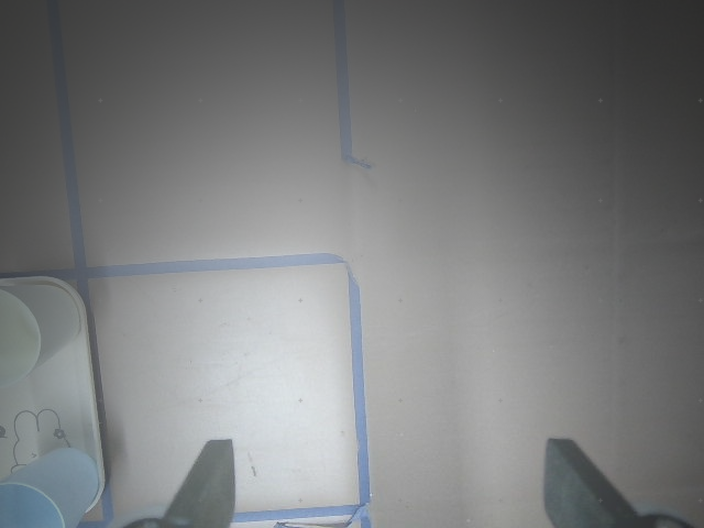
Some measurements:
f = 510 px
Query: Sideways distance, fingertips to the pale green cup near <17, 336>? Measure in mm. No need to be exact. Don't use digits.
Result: left: three hundred seventeen millimetres
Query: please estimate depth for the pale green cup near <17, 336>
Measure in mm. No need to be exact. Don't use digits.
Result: four hundred fifty-five millimetres
